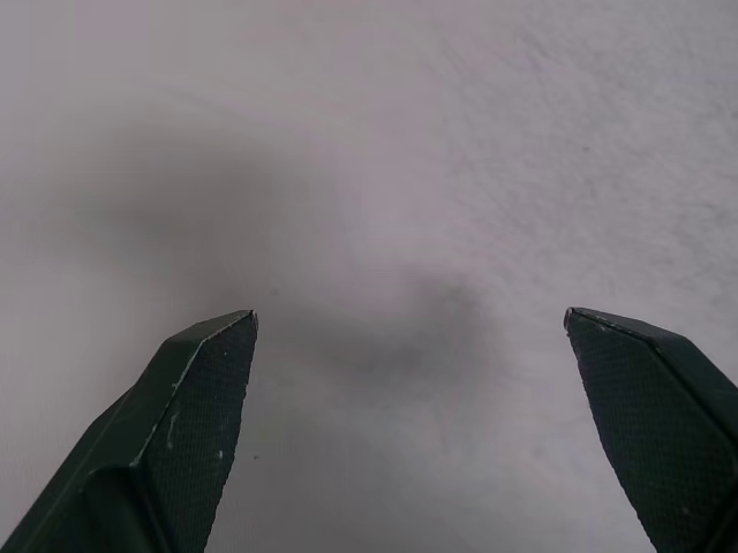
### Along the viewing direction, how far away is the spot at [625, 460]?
About 3.1 in from the camera.

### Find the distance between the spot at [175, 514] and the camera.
Close to 2.5 in.

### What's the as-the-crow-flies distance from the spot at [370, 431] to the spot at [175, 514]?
Straight line: 2.5 in.

